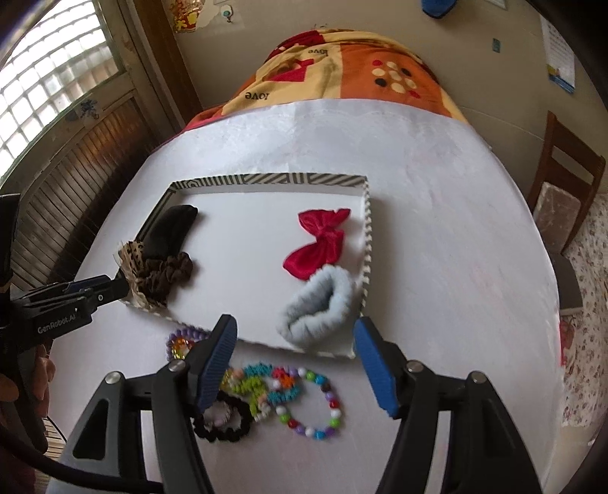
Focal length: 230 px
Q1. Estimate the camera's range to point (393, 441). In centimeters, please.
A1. 15.1

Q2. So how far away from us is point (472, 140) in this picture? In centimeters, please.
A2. 29.9

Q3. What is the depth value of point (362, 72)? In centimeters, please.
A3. 37.8

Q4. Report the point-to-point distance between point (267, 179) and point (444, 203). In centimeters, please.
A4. 26.4

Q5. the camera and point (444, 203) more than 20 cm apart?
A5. Yes

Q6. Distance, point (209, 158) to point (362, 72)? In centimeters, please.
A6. 38.7

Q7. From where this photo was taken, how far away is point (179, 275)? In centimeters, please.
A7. 26.6

